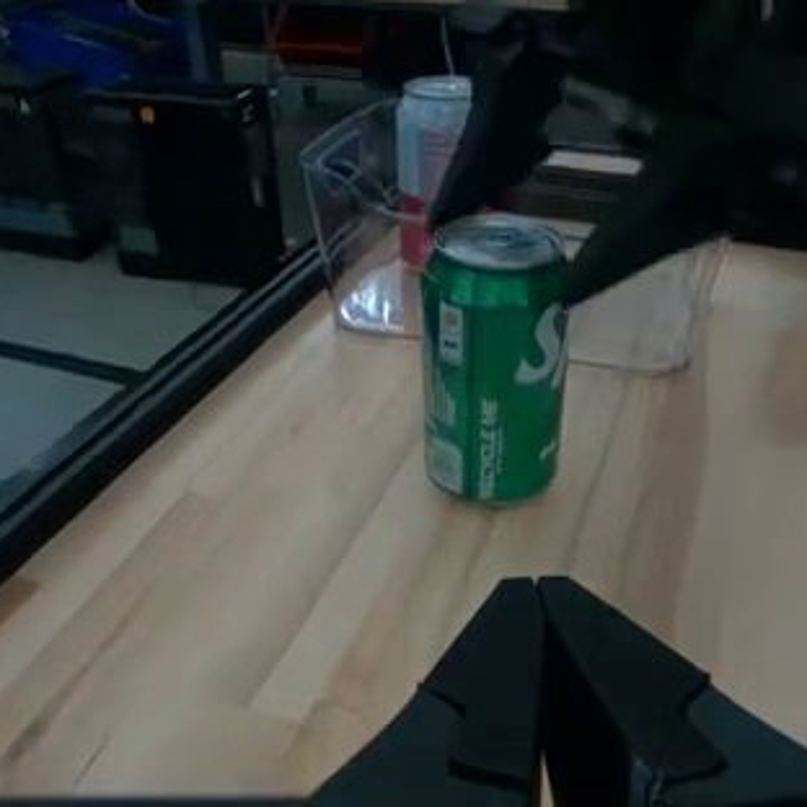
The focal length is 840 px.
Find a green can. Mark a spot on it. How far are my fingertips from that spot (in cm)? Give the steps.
Where the fingertips would meet: at (528, 620), depth ≈ 11.0 cm
Green can: at (492, 314), depth ≈ 33.2 cm
Ahead = object depth - fingertip depth = 33.2 - 11.0 = 22.2 cm
Right of the fingertips ≈ 0.6 cm
Down from the fingertips ≈ -8.2 cm
Straight-line distance = √(ahead² + right² + down²) = √(22.2² + 0.6² + (-8.2)²) = 23.7 cm
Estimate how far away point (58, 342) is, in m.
2.292
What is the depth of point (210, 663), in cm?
32.6
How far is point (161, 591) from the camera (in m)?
0.358
